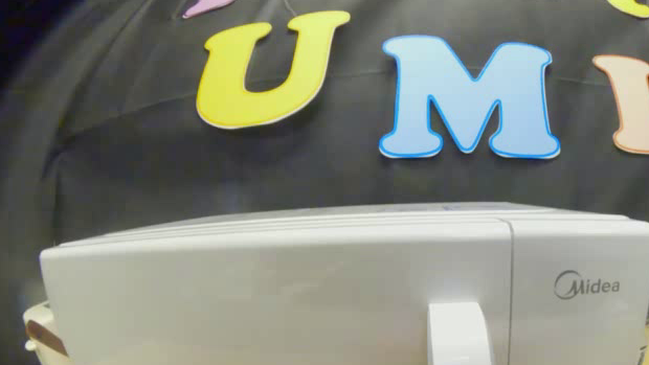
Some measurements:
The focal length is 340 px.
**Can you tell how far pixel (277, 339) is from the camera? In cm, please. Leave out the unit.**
12.9

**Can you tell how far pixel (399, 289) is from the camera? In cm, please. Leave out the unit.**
11.6

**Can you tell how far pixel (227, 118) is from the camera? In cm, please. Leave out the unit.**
70.7

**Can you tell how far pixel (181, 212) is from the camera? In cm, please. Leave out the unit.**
68.5

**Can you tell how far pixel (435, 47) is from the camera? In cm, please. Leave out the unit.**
67.2

